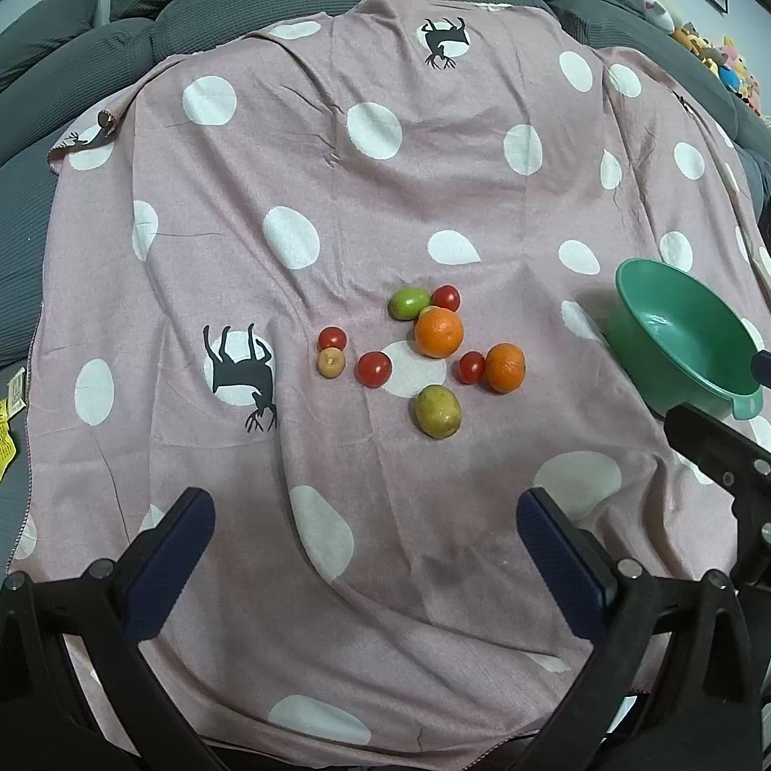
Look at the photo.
Against the larger orange at (439, 330) as a reference, what is the depth of the pink spotted cloth at (367, 611) relative to the camera? Answer farther or closer.

closer

Is the pink spotted cloth at (367, 611) positioned nearer to the camera than the red tomato at (373, 368), or farther away from it? Answer with closer or farther.

closer

With the gripper camera view in mind, would the larger orange at (439, 330) be narrower than 3 centimetres? Return a boolean.

False

The red tomato at (373, 368) won't move. To reach it, does the pink spotted cloth at (367, 611) go up or down in the image?

up

